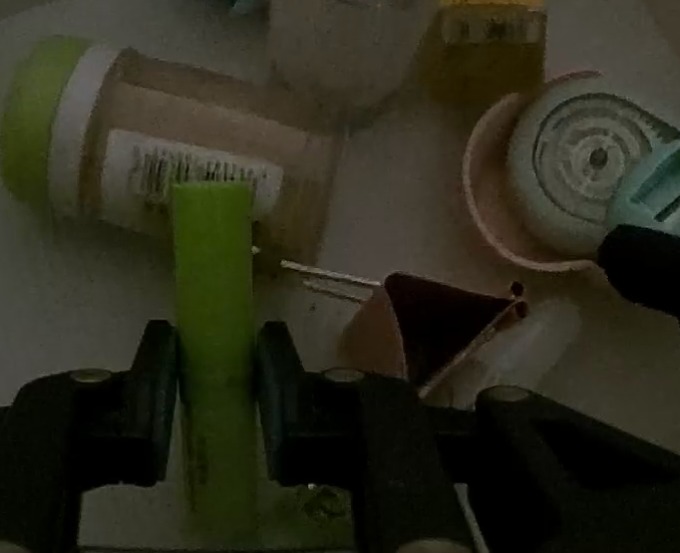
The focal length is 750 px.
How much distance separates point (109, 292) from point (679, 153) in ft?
0.476

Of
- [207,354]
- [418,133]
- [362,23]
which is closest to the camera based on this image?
[207,354]

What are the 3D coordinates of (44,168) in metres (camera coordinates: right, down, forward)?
(-0.066, -0.024, 0.158)

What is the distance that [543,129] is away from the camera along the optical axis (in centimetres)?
19.7

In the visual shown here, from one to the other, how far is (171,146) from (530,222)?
0.095 m

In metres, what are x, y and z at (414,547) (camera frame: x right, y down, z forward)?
(0.007, 0.025, 0.065)

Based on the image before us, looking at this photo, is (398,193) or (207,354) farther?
(398,193)

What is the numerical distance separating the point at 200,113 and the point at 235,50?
0.192 ft

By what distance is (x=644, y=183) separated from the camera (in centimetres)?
16.2

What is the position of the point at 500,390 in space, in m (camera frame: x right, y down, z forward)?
(0.022, 0.016, 0.100)

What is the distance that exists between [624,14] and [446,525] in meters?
0.226

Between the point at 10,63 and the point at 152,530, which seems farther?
the point at 10,63

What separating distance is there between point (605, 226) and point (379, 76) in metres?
0.070

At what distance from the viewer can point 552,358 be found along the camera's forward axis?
193 millimetres

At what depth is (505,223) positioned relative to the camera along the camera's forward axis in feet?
0.645

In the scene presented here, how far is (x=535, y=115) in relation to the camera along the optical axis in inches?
7.75

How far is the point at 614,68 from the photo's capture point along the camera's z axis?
0.234m

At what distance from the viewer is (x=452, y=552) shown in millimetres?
64

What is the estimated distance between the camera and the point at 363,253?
0.201m

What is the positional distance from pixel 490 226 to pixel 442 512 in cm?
13.3

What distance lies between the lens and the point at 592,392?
20.0 centimetres

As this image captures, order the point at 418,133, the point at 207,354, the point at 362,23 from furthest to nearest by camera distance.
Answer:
the point at 418,133, the point at 362,23, the point at 207,354

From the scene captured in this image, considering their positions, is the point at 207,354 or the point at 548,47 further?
the point at 548,47
